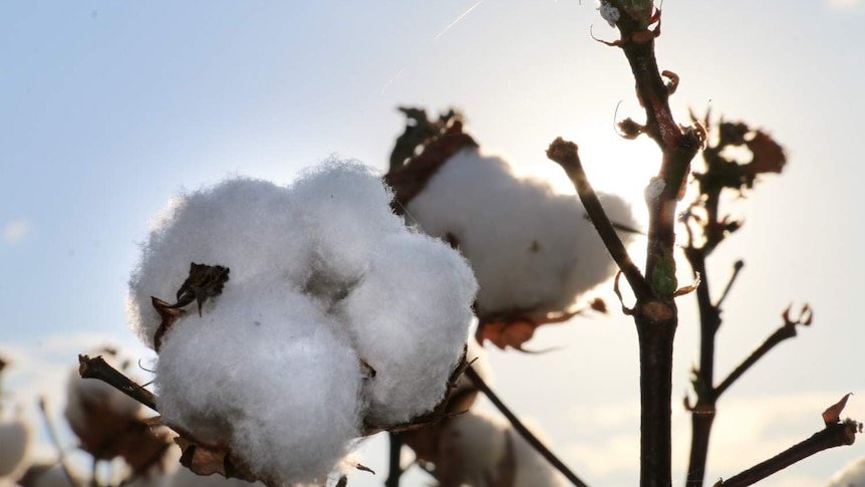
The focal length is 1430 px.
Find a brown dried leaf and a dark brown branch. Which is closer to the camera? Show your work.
Brown dried leaf: at (515, 328), depth ≈ 51.0 cm
Dark brown branch: at (597, 212), depth ≈ 34.4 cm
Comparison: 34.4 < 51.0
Closer: dark brown branch
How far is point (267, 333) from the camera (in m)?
0.314
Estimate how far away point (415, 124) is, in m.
0.502
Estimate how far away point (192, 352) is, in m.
0.313
